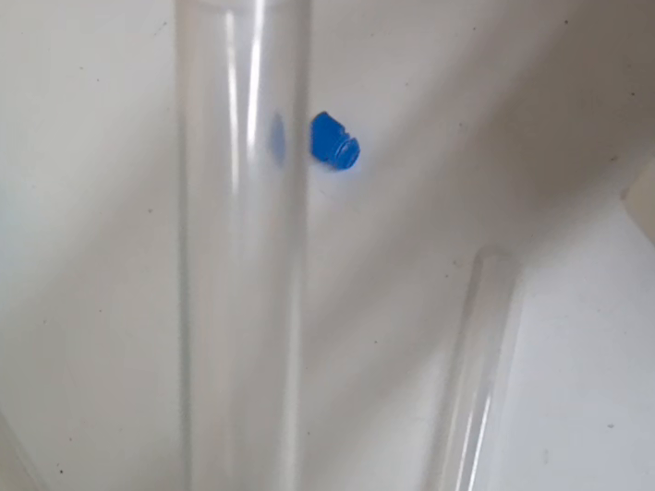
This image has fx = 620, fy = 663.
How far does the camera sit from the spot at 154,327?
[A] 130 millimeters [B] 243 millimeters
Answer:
B
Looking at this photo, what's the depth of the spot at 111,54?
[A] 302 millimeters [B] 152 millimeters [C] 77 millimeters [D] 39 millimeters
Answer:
A
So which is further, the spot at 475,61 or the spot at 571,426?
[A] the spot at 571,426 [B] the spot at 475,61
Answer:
B
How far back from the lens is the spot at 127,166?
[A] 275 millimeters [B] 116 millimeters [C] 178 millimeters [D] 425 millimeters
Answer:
A
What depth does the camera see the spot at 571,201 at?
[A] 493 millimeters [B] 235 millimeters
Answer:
B
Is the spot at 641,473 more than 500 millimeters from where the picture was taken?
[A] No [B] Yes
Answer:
A
